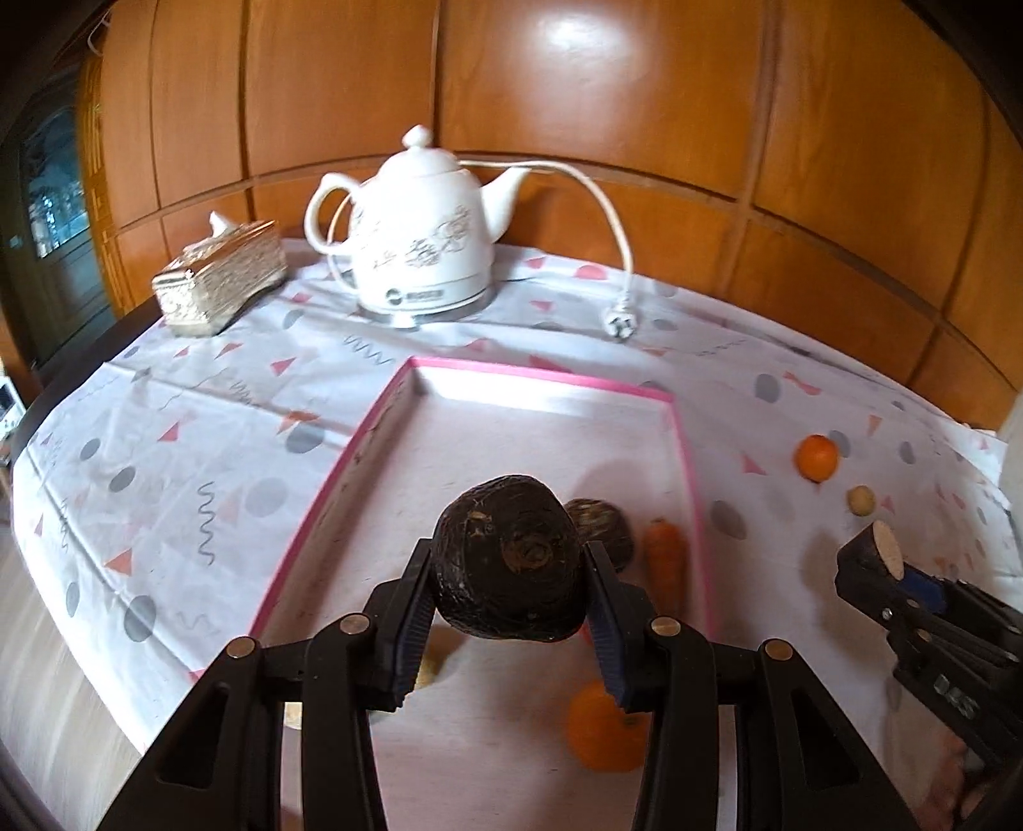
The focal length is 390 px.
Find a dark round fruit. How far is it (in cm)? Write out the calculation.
Pixel: (509, 566)
Endpoints: (430, 559), (583, 559)
Size in pixels = 583 − 430 = 153 px
Physical size ≈ 4.1 cm
Depth = focal length × physical size ÷ size in pixels = 390 × 4.1 ÷ 153 = 10.5 cm
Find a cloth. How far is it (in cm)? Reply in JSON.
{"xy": [192, 448], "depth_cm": 23.8}
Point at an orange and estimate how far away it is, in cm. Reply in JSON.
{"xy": [605, 736], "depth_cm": 10.7}
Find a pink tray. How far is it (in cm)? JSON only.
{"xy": [685, 488], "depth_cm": 20.2}
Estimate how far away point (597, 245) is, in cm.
43.7
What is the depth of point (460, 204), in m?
0.310
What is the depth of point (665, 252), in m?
0.417
